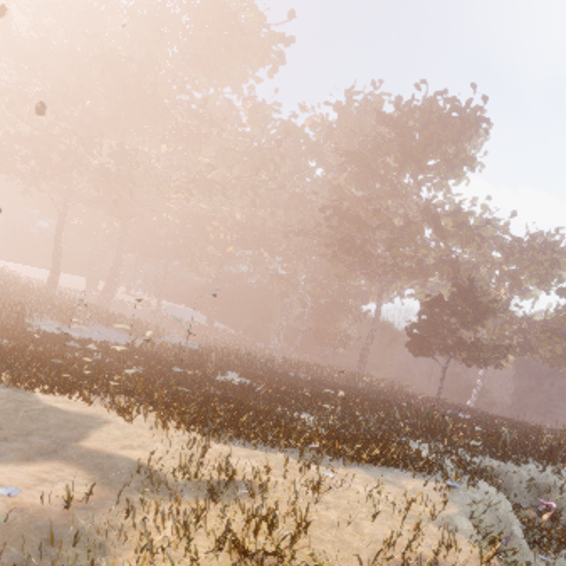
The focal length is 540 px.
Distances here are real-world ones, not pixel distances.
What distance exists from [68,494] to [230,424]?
15.1 ft

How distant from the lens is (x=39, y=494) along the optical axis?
675 centimetres

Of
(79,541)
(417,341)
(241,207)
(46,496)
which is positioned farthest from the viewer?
(241,207)

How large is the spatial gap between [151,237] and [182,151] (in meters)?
28.8

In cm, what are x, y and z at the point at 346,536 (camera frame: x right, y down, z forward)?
(84, 336, 659)

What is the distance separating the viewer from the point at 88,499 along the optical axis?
21.9 feet

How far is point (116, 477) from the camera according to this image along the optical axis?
7.68 m

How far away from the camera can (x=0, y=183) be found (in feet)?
234

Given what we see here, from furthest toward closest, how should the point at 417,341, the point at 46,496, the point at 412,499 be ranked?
the point at 417,341 → the point at 412,499 → the point at 46,496

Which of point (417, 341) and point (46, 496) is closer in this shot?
point (46, 496)

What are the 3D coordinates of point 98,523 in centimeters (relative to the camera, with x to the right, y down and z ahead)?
(-226, 295, 627)

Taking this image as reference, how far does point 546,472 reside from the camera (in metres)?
15.2

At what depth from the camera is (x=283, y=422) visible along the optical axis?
1207 cm

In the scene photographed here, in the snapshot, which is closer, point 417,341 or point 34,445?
point 34,445

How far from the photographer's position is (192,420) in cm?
1060

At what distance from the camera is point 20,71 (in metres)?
46.1

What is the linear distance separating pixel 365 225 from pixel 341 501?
4059 centimetres

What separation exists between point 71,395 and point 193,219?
6461cm

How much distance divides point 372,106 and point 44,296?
154 ft

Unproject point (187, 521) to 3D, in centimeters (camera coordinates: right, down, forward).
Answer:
(-113, 282, 600)

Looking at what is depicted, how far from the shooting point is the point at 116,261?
2326 inches

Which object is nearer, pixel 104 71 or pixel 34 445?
pixel 34 445

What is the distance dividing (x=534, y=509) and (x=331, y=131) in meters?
60.0
